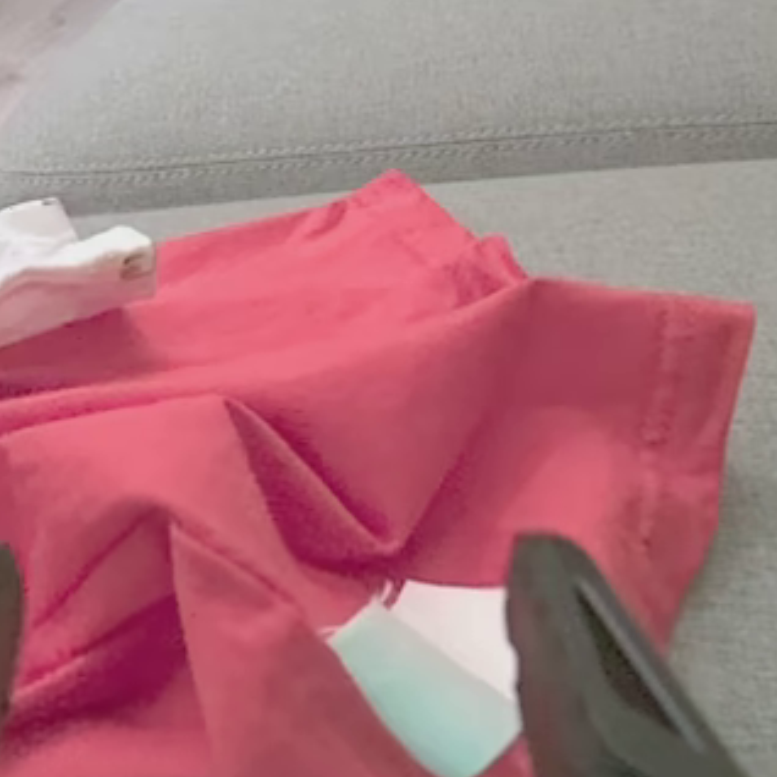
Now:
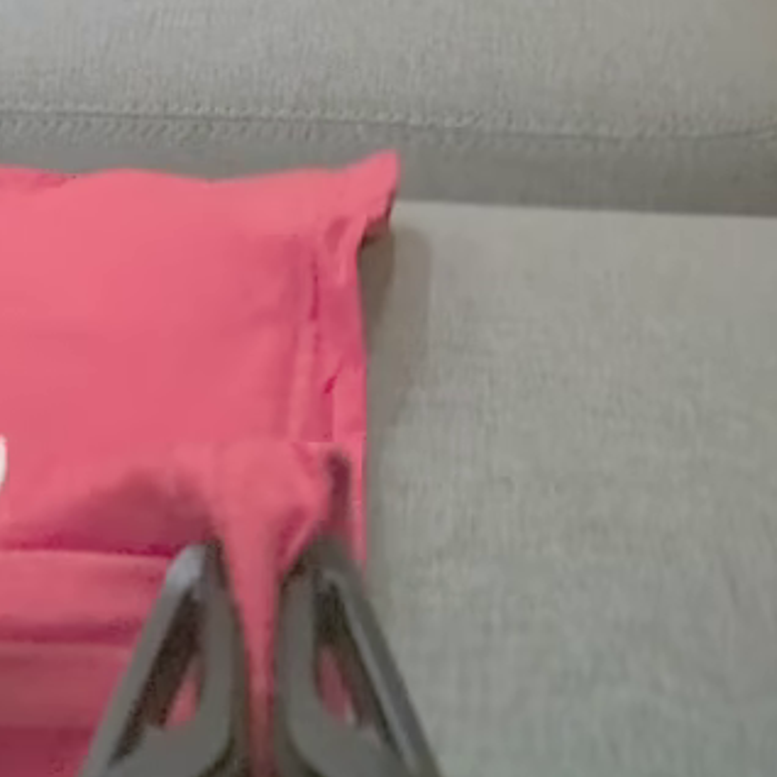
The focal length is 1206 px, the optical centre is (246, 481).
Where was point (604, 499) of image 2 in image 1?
out of view
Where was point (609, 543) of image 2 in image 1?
out of view
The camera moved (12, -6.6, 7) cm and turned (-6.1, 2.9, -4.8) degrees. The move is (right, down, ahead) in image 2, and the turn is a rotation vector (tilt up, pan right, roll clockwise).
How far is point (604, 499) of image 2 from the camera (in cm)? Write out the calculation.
Match in image 1: out of view, so can't triangulate
Depth ≈ 22.9 cm
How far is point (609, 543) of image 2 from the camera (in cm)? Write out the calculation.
Match in image 1: out of view, so can't triangulate
Depth ≈ 21.9 cm
